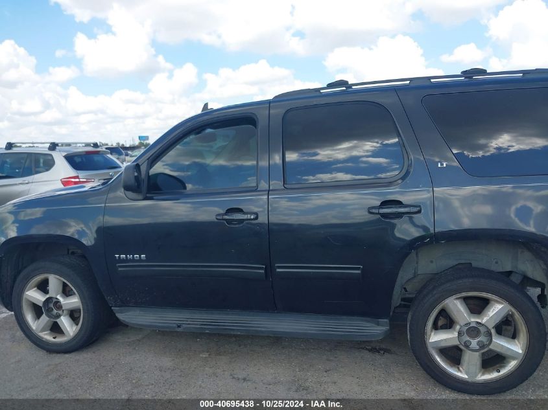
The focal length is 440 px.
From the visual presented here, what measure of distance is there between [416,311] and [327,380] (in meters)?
0.77

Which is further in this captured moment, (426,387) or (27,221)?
(27,221)

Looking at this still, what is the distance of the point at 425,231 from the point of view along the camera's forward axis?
8.82ft

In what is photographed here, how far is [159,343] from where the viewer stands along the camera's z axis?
367cm

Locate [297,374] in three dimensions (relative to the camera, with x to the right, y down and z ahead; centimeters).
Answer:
(16, 119, 308)

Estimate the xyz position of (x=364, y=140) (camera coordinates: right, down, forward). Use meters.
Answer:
(0.60, -0.42, 2.90)

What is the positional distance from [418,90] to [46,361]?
3409 millimetres

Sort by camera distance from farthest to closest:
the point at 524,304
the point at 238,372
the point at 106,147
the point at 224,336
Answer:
the point at 106,147 > the point at 224,336 > the point at 238,372 > the point at 524,304

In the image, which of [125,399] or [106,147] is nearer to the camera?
[125,399]

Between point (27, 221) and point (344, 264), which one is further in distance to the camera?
point (27, 221)

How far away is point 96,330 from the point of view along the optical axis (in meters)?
3.48

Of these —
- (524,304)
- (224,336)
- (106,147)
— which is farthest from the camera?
(106,147)

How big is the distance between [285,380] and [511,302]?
152 centimetres

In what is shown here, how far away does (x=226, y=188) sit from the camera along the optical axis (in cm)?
312

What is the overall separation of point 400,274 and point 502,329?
704 millimetres

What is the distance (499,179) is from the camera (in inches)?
104

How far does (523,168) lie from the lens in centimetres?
263

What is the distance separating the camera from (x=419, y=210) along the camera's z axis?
8.85 feet

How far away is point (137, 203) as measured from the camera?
3.20 meters

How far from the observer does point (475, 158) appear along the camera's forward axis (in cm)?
271

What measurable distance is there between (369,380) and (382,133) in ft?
5.45

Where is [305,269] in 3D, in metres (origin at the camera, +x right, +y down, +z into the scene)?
(0.21, 0.43, 2.90)

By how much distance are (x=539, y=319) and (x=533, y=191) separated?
77 cm
